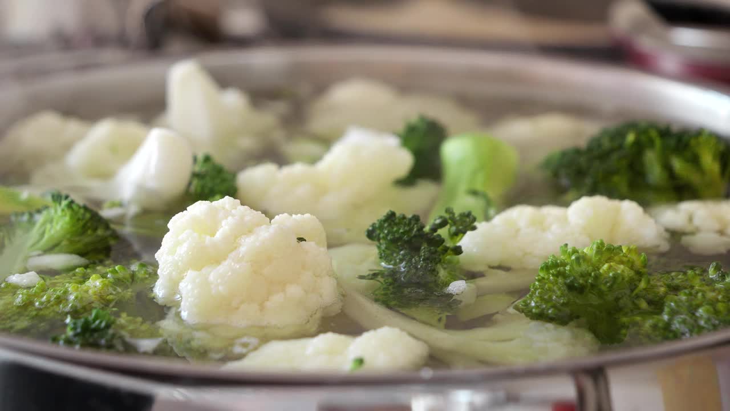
Can you tell how much farther the camera is from the green vegetable stalk at (475, 174) than from the broccoli floret at (588, 289), in metres? No need to be exact. Answer in JSON.
Answer: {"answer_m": 0.08}
Based on this photo, what's the distance between the green vegetable stalk at (475, 174) and pixel (450, 303), in metres? No need to be exact. Answer in JSON.
Answer: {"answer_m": 0.08}
Does the cauliflower floret at (558, 229) or pixel (259, 120) sit farther from the camera? Answer in JSON.
Answer: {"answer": "pixel (259, 120)"}
Can you tell how far pixel (126, 326) is from the camera, in metres? No need to be exact. Answer in JSON.
Answer: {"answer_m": 0.28}
distance camera pixel (450, 303)
(in metres) No need to be exact. Answer in JSON.
Answer: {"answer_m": 0.30}
